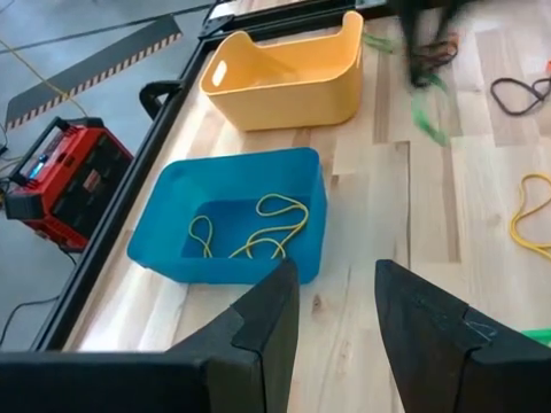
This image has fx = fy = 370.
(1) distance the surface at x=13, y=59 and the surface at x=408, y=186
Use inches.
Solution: 173.3 in
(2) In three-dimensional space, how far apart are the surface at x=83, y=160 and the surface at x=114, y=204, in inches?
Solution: 51.0 in
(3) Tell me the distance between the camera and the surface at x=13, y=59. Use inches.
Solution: 144.5 in
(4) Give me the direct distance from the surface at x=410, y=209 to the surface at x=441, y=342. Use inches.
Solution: 12.7 in
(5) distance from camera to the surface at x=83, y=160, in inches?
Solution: 64.3 in
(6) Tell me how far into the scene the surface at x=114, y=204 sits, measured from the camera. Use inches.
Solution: 19.8 in
